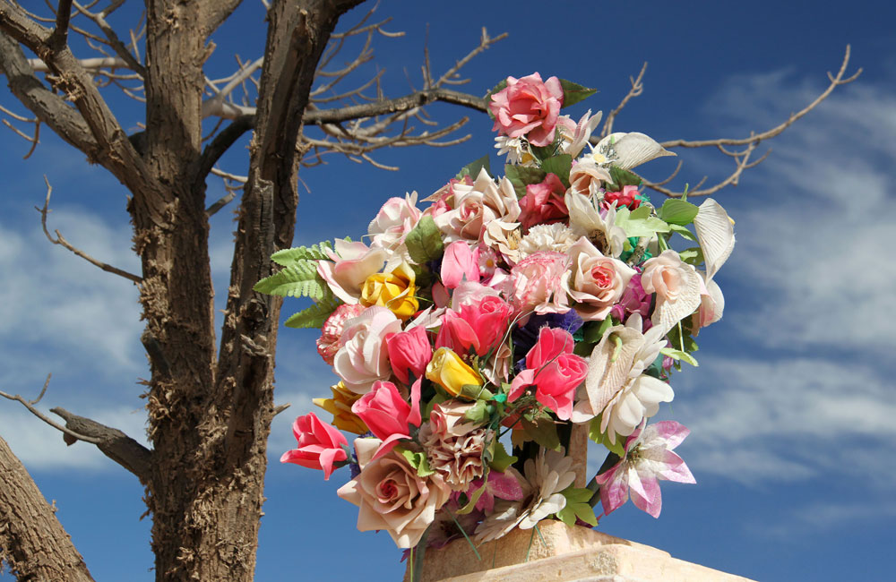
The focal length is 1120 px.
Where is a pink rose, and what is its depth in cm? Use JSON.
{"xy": [393, 495], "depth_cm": 122.3}
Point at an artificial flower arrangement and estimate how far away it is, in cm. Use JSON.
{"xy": [510, 331], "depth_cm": 125.2}
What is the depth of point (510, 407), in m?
1.24
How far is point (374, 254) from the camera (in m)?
1.38
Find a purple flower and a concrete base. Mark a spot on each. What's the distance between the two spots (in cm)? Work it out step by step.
Purple flower: at (645, 468), depth ≈ 132.6 cm
Concrete base: at (560, 560), depth ≈ 120.8 cm
Difference in the image plane ≈ 13.9 cm
Depth difference = 132.6 - 120.8 = 11.8 cm
Total distance = sqrt(difference in the image plane^2 + depth difference^2) = sqrt(13.9^2 + 11.8^2) = 18.2 cm
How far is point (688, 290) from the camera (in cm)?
130.0
